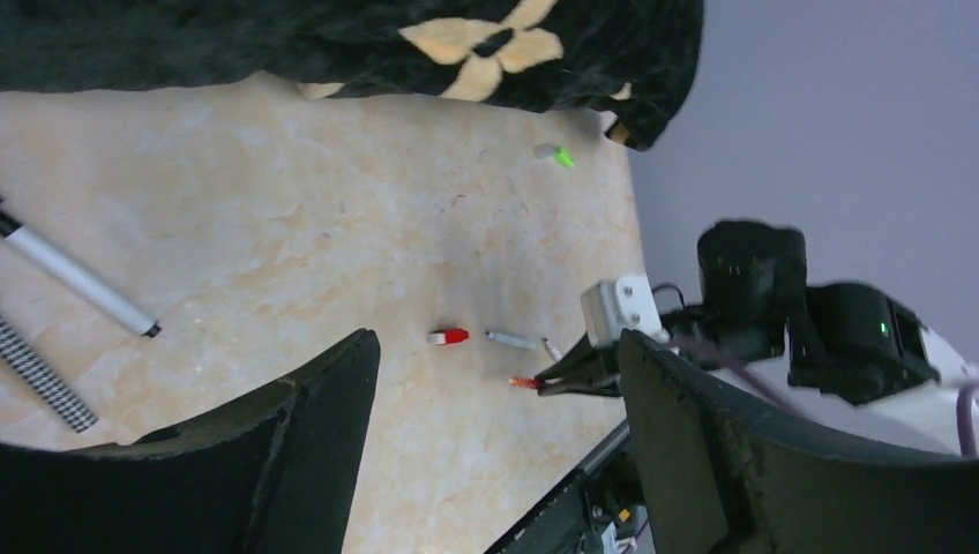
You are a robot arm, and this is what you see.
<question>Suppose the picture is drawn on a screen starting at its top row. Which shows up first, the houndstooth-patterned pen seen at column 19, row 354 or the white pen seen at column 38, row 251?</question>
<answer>The white pen</answer>
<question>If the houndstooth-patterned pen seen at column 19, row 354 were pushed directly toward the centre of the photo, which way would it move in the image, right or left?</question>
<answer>Right</answer>
